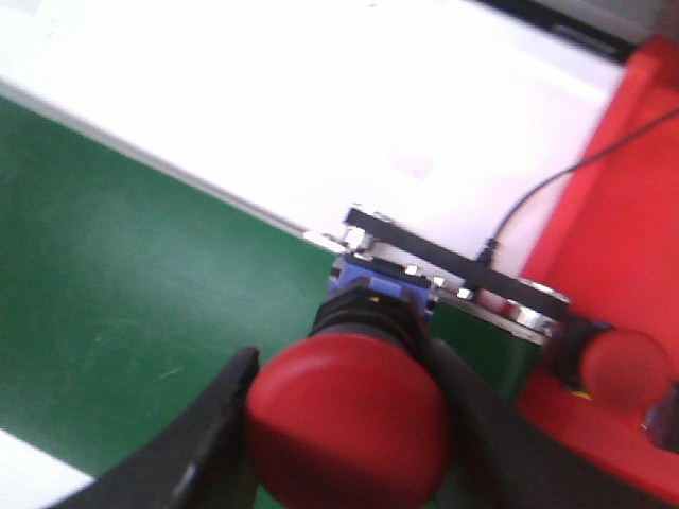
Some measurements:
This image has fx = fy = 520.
**For the log: distance between pixel [368, 305] and pixel [266, 92]?
A: 24 cm
B: 12 cm
C: 17 cm**
A: 24 cm

**Q: distance between pixel [657, 456] and pixel [49, 491]?
A: 37 cm
B: 61 cm**
A: 37 cm

**Estimate depth: pixel [540, 21].
A: 31 cm
B: 68 cm
C: 14 cm
D: 7 cm**
A: 31 cm

**Ranking pixel [266, 92] and pixel [368, 305] by distance from the camera, which comes out farther?
A: pixel [266, 92]
B: pixel [368, 305]**
A: pixel [266, 92]

**How far does pixel [427, 190] sit from pixel [540, 21]?
A: 42 cm
B: 12 cm
C: 22 cm
D: 6 cm**
B: 12 cm

**How far back from the lens is pixel [427, 190]?
A: 32 cm
B: 68 cm**
A: 32 cm

**From this vantage point, how far off is pixel [526, 402]?
A: 31 cm
B: 43 cm
C: 60 cm
D: 22 cm**
A: 31 cm

